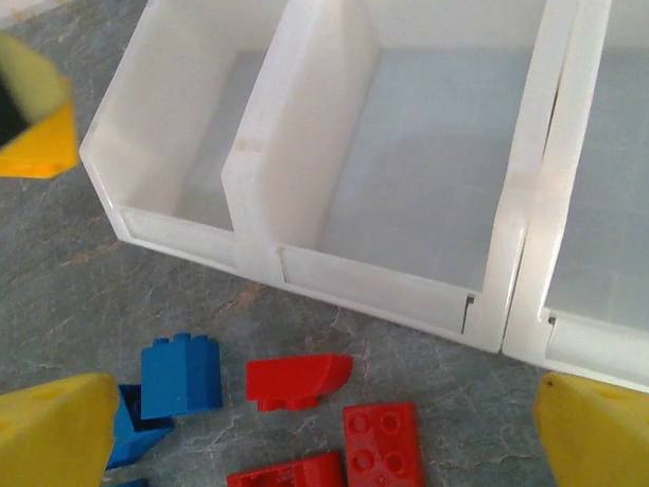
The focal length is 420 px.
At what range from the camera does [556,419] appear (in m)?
0.086

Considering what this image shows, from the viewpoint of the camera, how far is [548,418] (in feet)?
0.294

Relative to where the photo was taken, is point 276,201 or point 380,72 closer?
point 276,201

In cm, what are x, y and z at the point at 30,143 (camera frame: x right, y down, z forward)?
(-11.0, -3.7, 15.4)

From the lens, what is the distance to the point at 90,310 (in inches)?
12.25

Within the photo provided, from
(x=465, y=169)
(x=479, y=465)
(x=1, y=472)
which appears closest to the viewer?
(x=1, y=472)

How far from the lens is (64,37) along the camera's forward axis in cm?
44.7

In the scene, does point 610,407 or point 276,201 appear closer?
point 610,407

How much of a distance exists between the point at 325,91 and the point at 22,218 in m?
0.326

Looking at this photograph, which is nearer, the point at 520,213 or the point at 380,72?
the point at 520,213

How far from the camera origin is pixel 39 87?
155mm

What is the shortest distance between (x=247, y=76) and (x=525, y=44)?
0.191 m

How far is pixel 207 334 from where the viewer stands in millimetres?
265

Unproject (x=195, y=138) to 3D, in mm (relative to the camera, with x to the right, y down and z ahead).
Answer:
(-95, -78, 305)

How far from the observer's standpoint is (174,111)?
284 mm

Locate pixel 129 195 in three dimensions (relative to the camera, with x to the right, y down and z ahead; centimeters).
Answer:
(-12.6, -3.1, 26.7)

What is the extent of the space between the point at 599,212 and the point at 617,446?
15.9 cm

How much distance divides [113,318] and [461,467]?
24.6 cm

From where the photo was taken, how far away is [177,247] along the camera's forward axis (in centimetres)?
24.8

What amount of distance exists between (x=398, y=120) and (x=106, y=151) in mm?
177

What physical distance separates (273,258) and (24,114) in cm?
11.5

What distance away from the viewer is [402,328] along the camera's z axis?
219mm

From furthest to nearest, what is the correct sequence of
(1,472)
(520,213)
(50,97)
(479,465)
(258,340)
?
(258,340) > (479,465) > (50,97) > (520,213) > (1,472)
